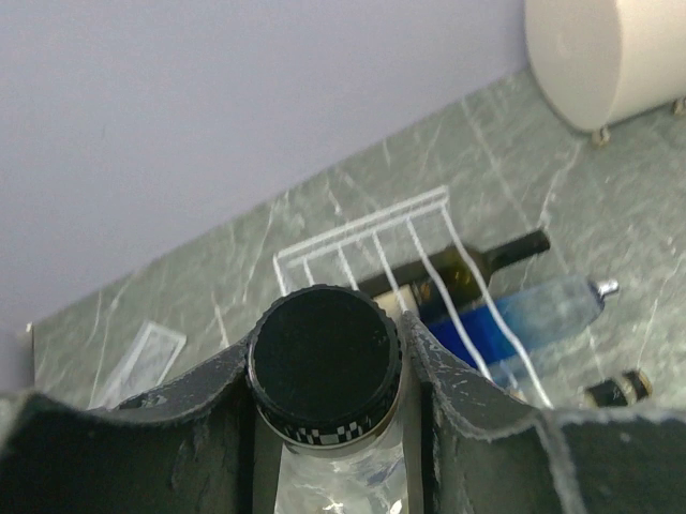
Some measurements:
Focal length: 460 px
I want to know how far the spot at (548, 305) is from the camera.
0.464 m, roughly.
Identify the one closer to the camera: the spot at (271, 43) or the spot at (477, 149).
The spot at (271, 43).
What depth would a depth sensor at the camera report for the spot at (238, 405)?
I'd say 0.075 m.
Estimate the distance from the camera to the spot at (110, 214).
0.676 m, roughly.
